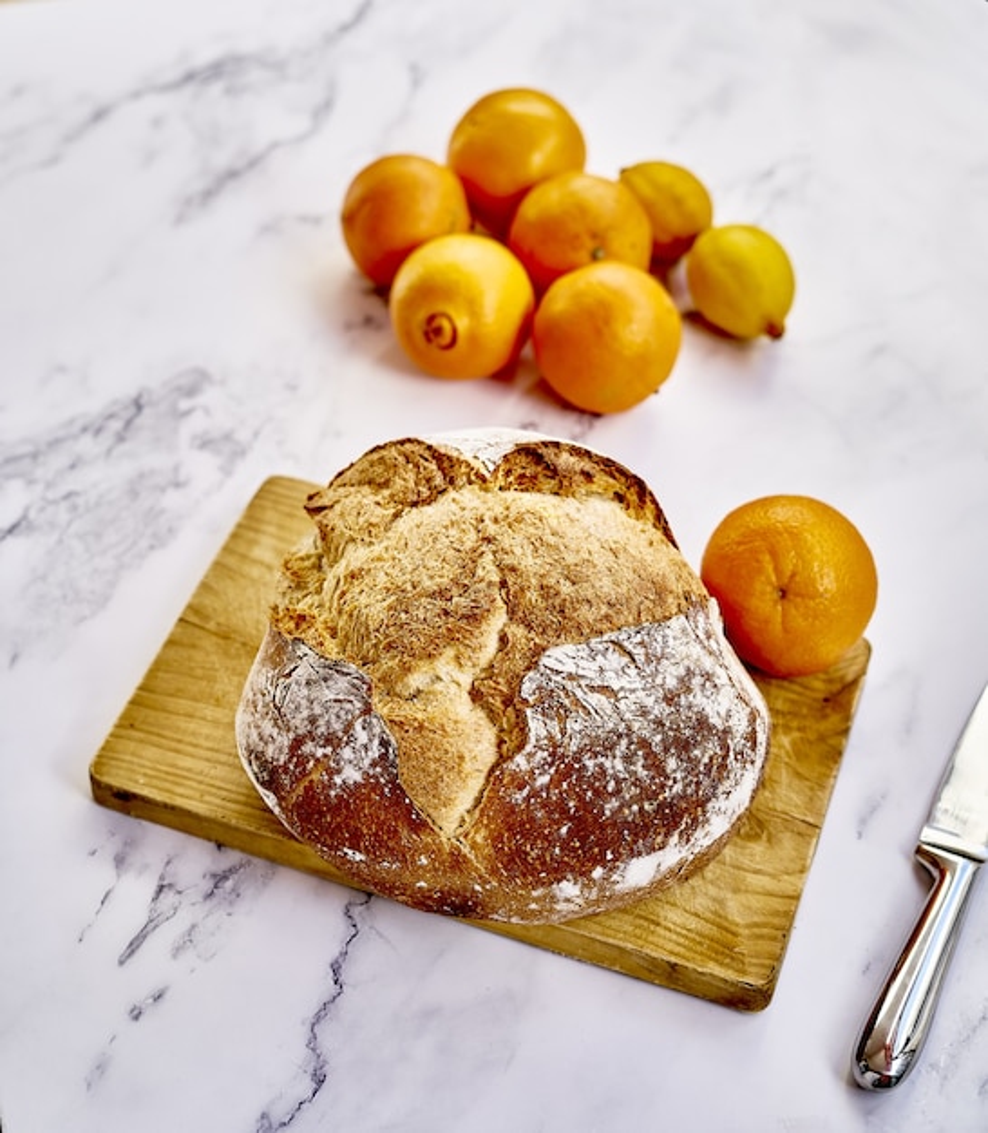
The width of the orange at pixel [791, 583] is eighty-one millimetres.
